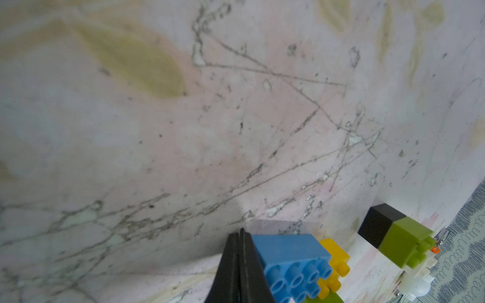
Tell me how to nudge the arm so it's aiming right at the blue brick seen at (295, 258). I need it in cm.

right: 3.2 cm and down: 0.7 cm

The green brick seen at (406, 242) vs the small yellow square plastic brick seen at (331, 284), closer to tool tip?

the small yellow square plastic brick

